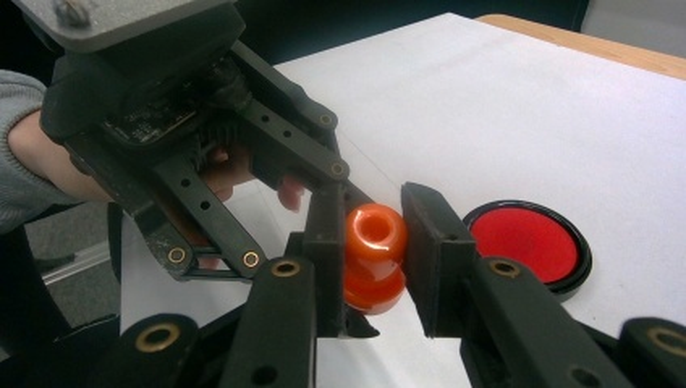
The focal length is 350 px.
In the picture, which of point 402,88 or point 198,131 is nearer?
point 198,131

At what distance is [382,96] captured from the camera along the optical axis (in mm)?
371

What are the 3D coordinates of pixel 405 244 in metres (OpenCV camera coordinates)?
(0.015, 0.012, 0.085)

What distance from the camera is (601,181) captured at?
240mm

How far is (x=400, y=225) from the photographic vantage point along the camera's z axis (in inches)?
3.36

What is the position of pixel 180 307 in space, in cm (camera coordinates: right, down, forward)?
(-9.7, 6.8, 21.0)

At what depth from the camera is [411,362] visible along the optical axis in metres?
0.168

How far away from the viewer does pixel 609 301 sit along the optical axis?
0.177 metres

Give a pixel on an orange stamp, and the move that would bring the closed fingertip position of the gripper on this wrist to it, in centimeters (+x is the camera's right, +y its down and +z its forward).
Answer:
[372, 253], offset (-0.2, 0.6, -2.9)

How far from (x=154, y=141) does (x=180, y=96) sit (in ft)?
0.060

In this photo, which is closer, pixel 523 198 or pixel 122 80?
pixel 122 80

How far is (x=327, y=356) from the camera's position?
17.6cm

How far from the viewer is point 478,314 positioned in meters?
0.066

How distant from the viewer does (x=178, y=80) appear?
107 mm

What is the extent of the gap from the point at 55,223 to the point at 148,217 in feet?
5.217

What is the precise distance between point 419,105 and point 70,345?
39.6 centimetres

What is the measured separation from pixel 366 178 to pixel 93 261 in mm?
1249

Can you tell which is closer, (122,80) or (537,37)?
(122,80)
